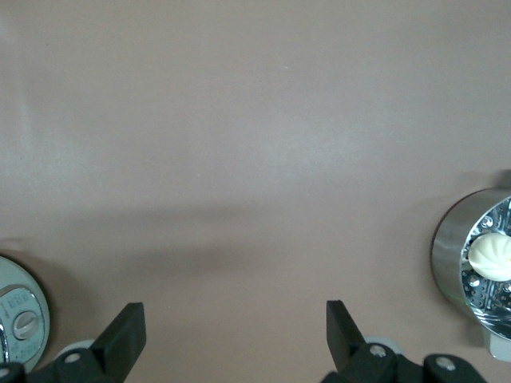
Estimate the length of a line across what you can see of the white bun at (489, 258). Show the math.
Real span ≈ 7.7 cm
Edge pixels: (489, 233), (489, 278)
Span in pixels = 278 - 233 = 45 px
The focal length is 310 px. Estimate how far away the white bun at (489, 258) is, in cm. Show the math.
Distance = focal length × real span / span in pixels = 310 × 7.7 / 45 = 53.0 cm
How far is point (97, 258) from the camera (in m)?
0.541
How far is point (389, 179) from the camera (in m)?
0.526
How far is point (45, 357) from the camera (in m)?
0.561
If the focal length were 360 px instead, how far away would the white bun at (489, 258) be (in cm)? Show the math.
Distance = focal length × real span / span in pixels = 360 × 7.7 / 45 = 61.6 cm
